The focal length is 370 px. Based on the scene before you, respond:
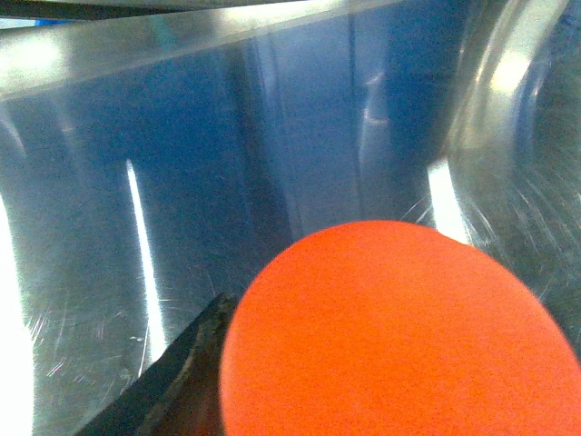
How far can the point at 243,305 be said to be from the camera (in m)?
0.067

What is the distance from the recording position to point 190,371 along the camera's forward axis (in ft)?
0.223

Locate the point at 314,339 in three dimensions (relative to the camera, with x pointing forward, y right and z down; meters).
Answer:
(0.059, 0.003, 0.018)

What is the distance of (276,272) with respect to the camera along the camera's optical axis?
0.067 metres

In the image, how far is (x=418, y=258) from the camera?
0.210 ft

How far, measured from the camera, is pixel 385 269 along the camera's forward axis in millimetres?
63

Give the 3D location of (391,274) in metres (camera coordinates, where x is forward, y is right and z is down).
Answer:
(0.062, 0.016, 0.008)

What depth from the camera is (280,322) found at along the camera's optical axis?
0.201 feet

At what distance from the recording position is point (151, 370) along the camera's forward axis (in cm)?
7.0

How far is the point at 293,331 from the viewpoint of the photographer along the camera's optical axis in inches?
2.36

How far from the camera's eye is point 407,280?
0.201 ft
